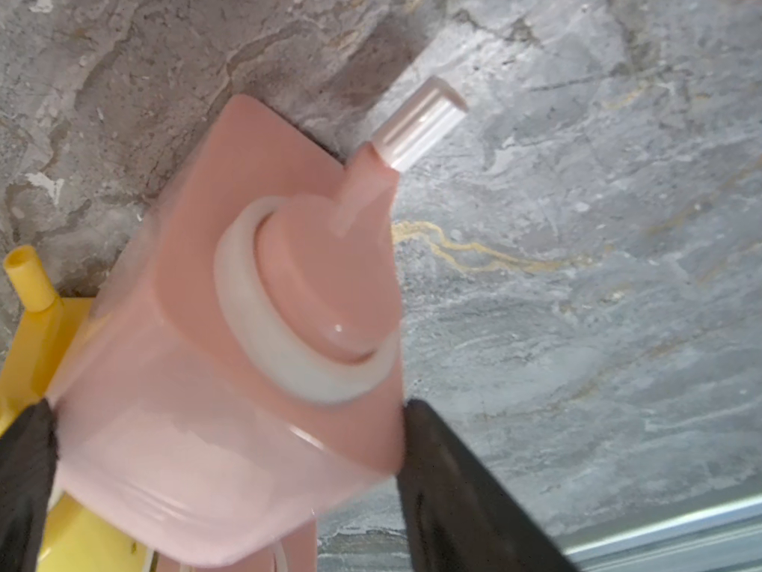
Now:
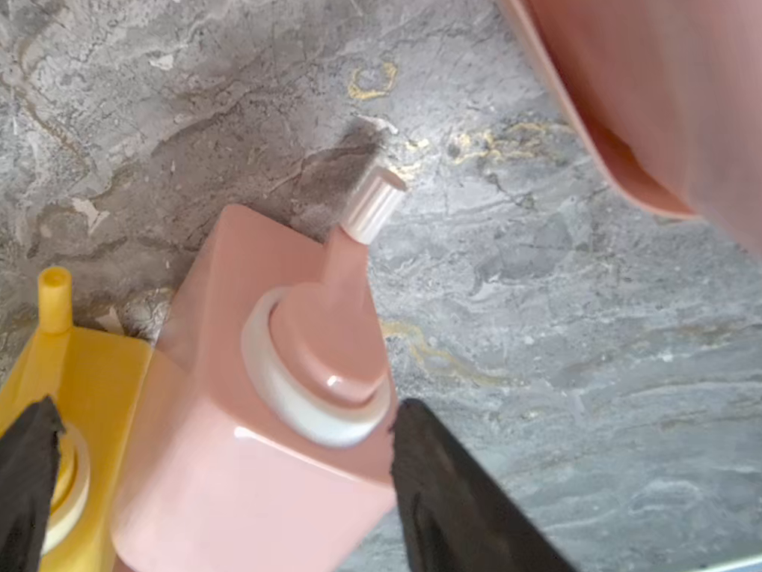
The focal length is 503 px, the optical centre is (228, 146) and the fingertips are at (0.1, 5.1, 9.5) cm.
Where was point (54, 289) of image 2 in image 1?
[20, 268]
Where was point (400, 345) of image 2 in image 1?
[419, 247]
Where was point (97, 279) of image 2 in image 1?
[82, 248]
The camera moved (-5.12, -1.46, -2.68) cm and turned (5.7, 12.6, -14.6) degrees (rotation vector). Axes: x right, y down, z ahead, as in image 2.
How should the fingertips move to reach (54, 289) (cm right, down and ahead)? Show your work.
In image 1: (20, 268)
Lens distortion: small
Without the rotation = (20, 268) rotated by (-5.7, -12.6, 14.6) degrees = (-169, 261)
Parallax in x = -169 - 54 = -223 px
Pixels from centre = -169 - 228 = -397 px
Depth = (focal length * move right - pixels from centre * move ahead) / parallax = (503 * (-5.12) - (-397) * (-2.68)) / (-223) = (-2575.36 - 1063.96) / (-223) = -3639.32 / (-223) = 16.3 cm
Right of the camera ≈ -5.6 cm
Down from the camera ≈ 4.3 cm
From the fingertips = (right, down, depth) - fingertips = (-5.6, 4.3, 16.3) - (0.1, 5.1, 9.5) = (-5.7, -0.8, 6.8) cm
If I closed now, would that point be between the fingertips? no
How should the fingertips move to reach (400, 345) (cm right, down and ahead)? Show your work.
In image 1: (419, 247)
Lens distortion: small
Without the rotation = (419, 247) rotated by (-5.7, -12.6, 14.6) degrees = (269, 324)
Parallax in x = 269 - 400 = -131 px
Pixels from centre = 269 - 228 = 41 px
Depth = (focal length * move right - pixels from centre * move ahead) / parallax = (503 * (-5.12) - 41 * (-2.68)) / (-131) = (-2575.36 - (-109.88)) / (-131) = -2465.48 / (-131) = 18.8 cm
Right of the camera ≈ 6.5 cm
Down from the camera ≈ 7.0 cm
From the fingertips = (right, down, depth) - fingertips = (6.5, 7.0, 18.8) - (0.1, 5.1, 9.5) = (6.4, 1.9, 9.3) cm
If I closed now, would that point be between the fingertips? no
